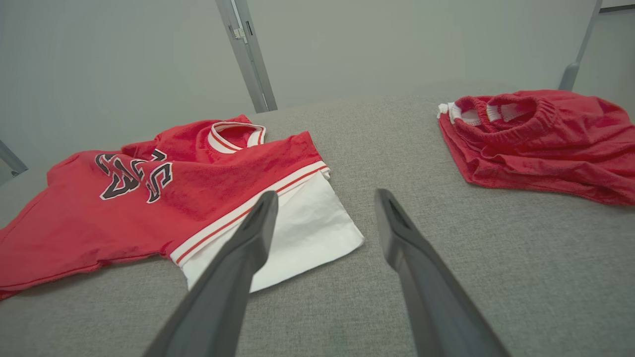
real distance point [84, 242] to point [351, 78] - 0.72 m
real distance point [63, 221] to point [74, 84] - 0.72 m
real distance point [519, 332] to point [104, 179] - 0.47 m
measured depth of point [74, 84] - 0.73 m
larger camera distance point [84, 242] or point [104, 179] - point [104, 179]
